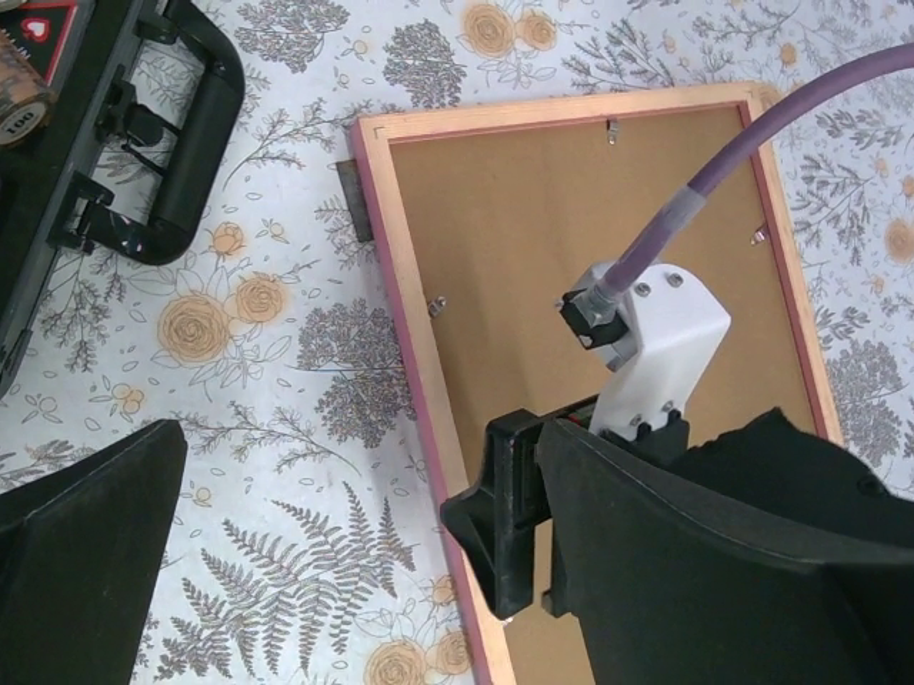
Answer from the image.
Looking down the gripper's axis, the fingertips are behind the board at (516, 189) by 0.268 metres.
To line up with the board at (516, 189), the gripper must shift right.
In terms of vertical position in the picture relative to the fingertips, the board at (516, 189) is further up.
